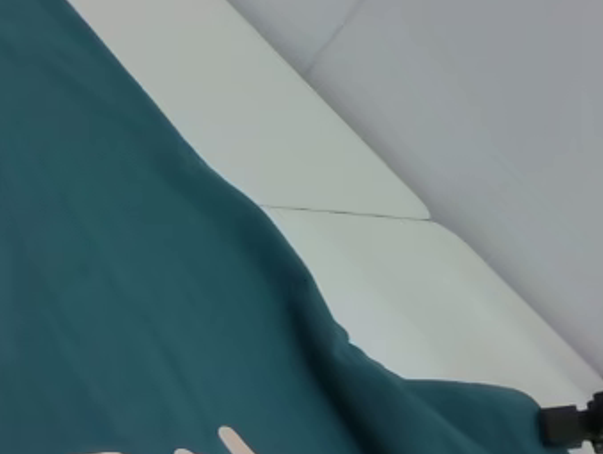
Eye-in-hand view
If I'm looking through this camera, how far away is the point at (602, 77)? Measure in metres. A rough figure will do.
The camera is 0.84 m from the point at (602, 77).
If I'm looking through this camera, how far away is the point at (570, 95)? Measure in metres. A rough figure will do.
The camera is 0.85 m from the point at (570, 95).
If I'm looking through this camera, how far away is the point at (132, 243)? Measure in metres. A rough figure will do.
The camera is 0.53 m from the point at (132, 243).
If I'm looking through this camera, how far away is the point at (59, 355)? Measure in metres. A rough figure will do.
The camera is 0.42 m from the point at (59, 355).
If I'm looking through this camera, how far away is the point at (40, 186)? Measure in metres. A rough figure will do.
The camera is 0.52 m from the point at (40, 186).
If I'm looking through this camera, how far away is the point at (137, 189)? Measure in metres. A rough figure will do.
The camera is 0.58 m from the point at (137, 189).
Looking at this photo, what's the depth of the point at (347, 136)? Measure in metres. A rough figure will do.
Its depth is about 0.92 m.
